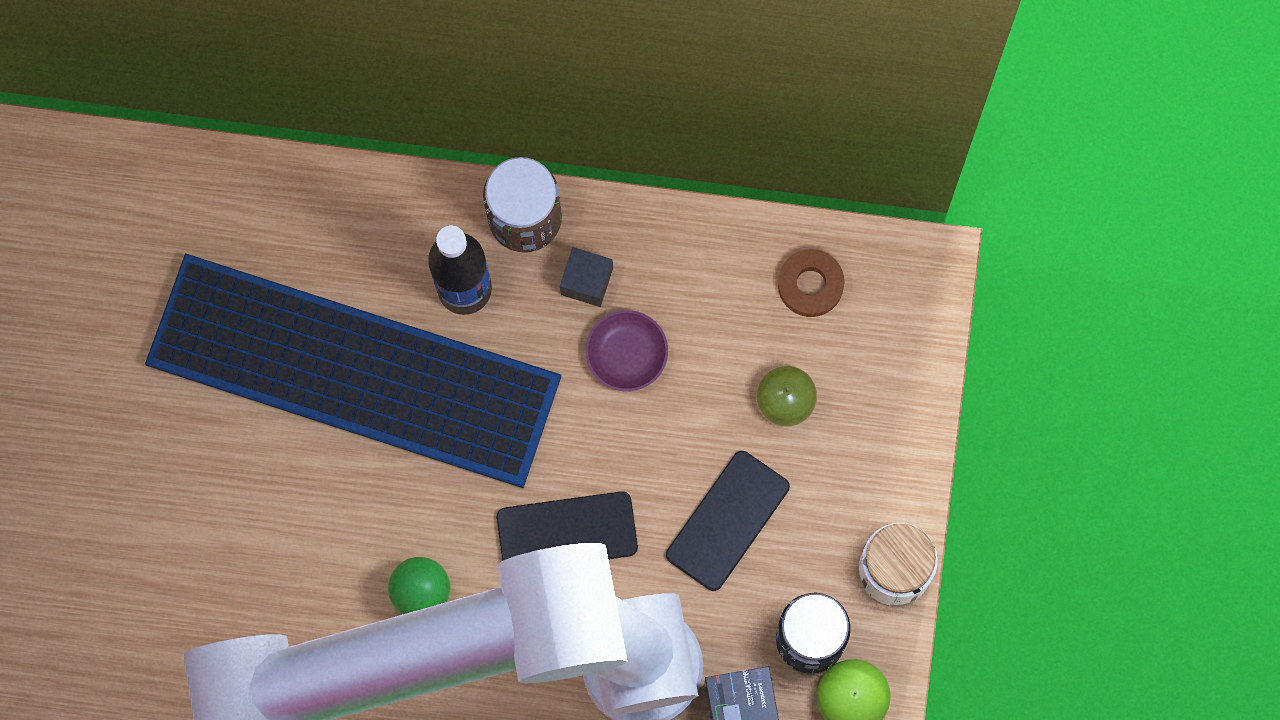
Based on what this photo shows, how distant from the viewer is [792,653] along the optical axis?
11.352ft

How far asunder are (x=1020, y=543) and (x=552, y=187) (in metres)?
1.250

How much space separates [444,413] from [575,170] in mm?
1102

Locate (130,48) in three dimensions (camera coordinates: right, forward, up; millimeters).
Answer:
(-667, 4356, 408)

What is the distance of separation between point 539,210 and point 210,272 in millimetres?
380

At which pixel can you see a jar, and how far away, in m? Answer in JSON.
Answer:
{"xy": [812, 633], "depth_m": 3.446}

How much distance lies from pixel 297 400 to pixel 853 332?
1.997 ft

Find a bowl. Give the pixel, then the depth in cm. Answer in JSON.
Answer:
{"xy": [626, 350], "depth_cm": 362.5}

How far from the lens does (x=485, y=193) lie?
354.2 cm

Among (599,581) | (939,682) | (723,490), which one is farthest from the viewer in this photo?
(939,682)

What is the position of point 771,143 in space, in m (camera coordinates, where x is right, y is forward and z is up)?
(0.173, 4.393, 0.286)

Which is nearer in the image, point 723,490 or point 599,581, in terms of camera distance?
point 599,581

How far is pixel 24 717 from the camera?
3.558 m

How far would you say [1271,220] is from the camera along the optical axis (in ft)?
15.173

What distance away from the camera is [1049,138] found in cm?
465.0

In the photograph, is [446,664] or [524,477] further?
[524,477]

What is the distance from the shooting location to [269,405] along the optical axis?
361.6 centimetres

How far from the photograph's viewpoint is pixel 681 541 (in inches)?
140.95

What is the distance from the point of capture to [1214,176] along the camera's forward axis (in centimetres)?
463.7
